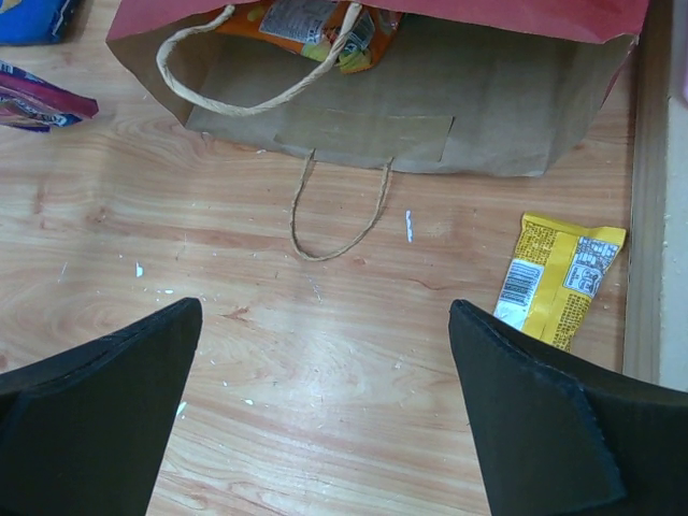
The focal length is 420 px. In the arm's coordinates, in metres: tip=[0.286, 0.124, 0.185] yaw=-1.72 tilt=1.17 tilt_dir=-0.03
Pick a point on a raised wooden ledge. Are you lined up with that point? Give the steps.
Raised wooden ledge: pixel (645, 215)
Spot straight below the gripper: (394, 346)
Error right in the picture ≈ 0.165 m
Error up in the picture ≈ 0.073 m
Picture right, in the arm's axes = (cos(yaw), sin(yaw)) = (cos(-1.72), sin(-1.72)) = (-0.149, -0.989)
Picture up, in the arm's axes = (-sin(yaw), cos(yaw)) = (0.989, -0.149)
Move = error right × picture right + error up × picture up = 0.165 × (-0.149, -0.989) + 0.073 × (0.989, -0.149) = (0.048, -0.174) m
New position = tip + move = (0.286, 0.124) + (0.048, -0.174) = (0.334, -0.050) m
Length of the move = √(0.048² + (-0.174)²) = 0.180 m
Lined up (within 0.02 m)? 0.180 ≥ 0.02, so no
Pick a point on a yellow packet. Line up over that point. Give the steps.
Yellow packet: pixel (559, 280)
Spot straight below the gripper: (394, 346)
Error right in the picture ≈ 0.113 m
Error up in the picture ≈ 0.038 m
Picture right, in the arm's axes = (cos(yaw), sin(yaw)) = (cos(-1.72), sin(-1.72)) = (-0.149, -0.989)
Picture up, in the arm's axes = (-sin(yaw), cos(yaw)) = (0.989, -0.149)
Move = error right × picture right + error up × picture up = 0.113 × (-0.149, -0.989) + 0.038 × (0.989, -0.149) = (0.021, -0.117) m
New position = tip + move = (0.286, 0.124) + (0.021, -0.117) = (0.307, 0.007) m
Length of the move = √(0.021² + (-0.117)²) = 0.119 m
Lined up before moving (within 0.02 m)? 0.119 ≥ 0.02, so no
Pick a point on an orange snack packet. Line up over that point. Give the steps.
Orange snack packet: pixel (312, 27)
Spot straight below the gripper: (394, 346)
Error right in the picture ≈ -0.052 m
Error up in the picture ≈ 0.261 m
Picture right, in the arm's axes = (cos(yaw), sin(yaw)) = (cos(-1.72), sin(-1.72)) = (-0.149, -0.989)
Picture up, in the arm's axes = (-sin(yaw), cos(yaw)) = (0.989, -0.149)
Move = error right × picture right + error up × picture up = -0.052 × (-0.149, -0.989) + 0.261 × (0.989, -0.149) = (0.266, 0.013) m
New position = tip + move = (0.286, 0.124) + (0.266, 0.013) = (0.552, 0.137) m
Length of the move = √(0.266² + 0.013²) = 0.266 m
Lined up before moving (within 0.02 m)? 0.266 ≥ 0.02, so no
